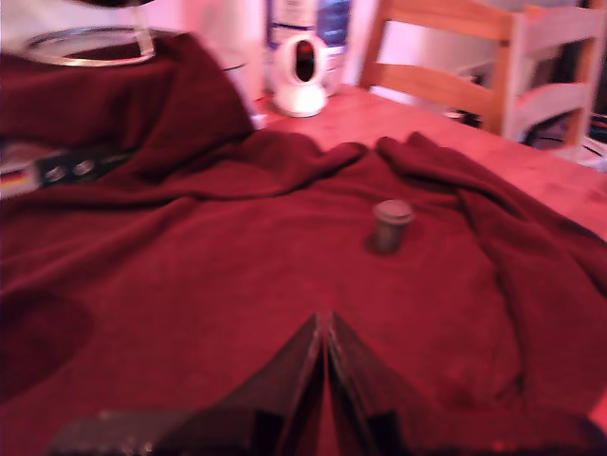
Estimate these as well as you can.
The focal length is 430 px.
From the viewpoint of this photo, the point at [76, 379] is 281 mm away.
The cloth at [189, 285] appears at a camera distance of 359 mm.
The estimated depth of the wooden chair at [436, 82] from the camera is 859 mm.
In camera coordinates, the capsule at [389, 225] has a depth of 396 mm.
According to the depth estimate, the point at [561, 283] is 359 mm from the camera.
